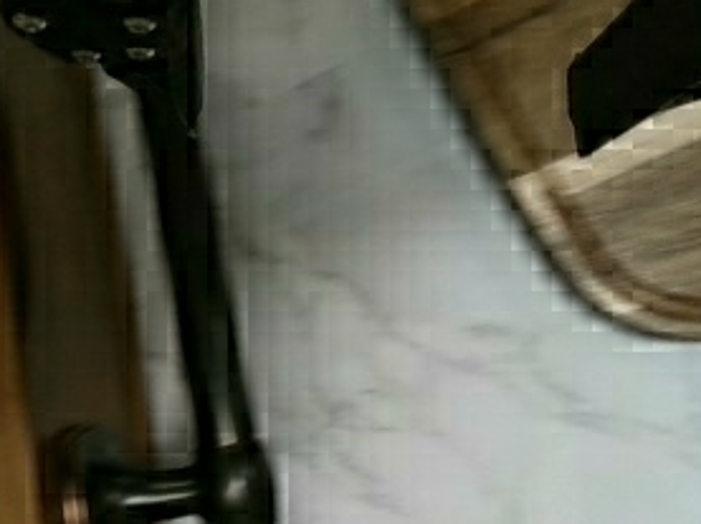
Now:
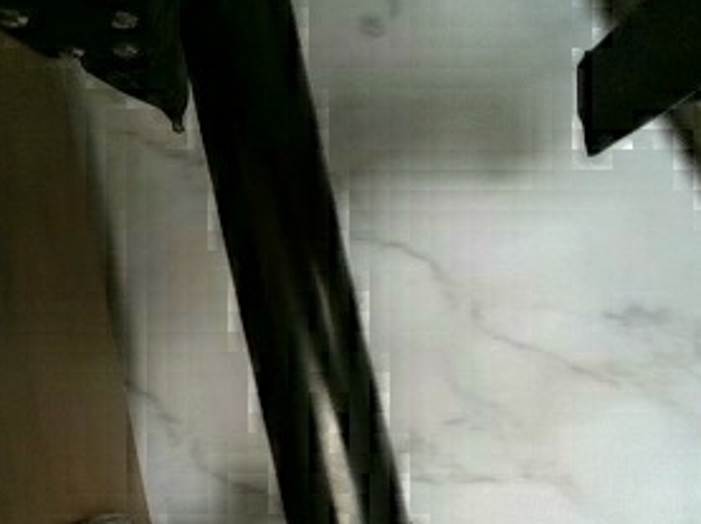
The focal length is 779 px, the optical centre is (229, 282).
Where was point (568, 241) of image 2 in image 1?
[446, 279]
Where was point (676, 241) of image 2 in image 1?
[516, 282]
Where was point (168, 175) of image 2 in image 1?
hidden
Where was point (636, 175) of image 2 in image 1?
[492, 238]
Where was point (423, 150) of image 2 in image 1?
[357, 216]
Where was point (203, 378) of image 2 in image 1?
hidden
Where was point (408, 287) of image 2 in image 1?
[344, 304]
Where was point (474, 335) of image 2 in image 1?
[384, 337]
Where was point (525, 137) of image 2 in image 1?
[422, 211]
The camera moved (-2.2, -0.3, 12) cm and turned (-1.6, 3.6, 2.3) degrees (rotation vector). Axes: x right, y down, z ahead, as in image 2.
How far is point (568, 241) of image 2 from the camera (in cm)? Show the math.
Same point in image 1: (446, 279)
Lens distortion: small
With the camera's turn undone = (446, 279) rotated by (1.6, -3.6, -2.3) degrees = (394, 250)
Shift in x = 394 − 568 = -174 px
Pixels from centre = 394 − 229 = 165 px
Depth = (focal length × move right − pixels from centre × move ahead) / shift = (779 × (-2.2) − 165 × 12) / (-174) = (-1713.8 − 1980) / (-174) = -3693.8 / (-174) = 21.2 cm
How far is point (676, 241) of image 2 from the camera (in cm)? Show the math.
Same point in image 1: (516, 282)
Lens distortion: small
With the camera's turn undone = (516, 282) rotated by (1.6, -3.6, -2.3) degrees = (461, 250)
Shift in x = 461 − 676 = -215 px
Pixels from centre = 461 − 229 = 232 px
Depth = (focal length × move right − pixels from centre × move ahead) / shift = (779 × (-2.2) − 232 × 12) / (-215) = (-1713.8 − 2784) / (-215) = -4497.8 / (-215) = 20.9 cm
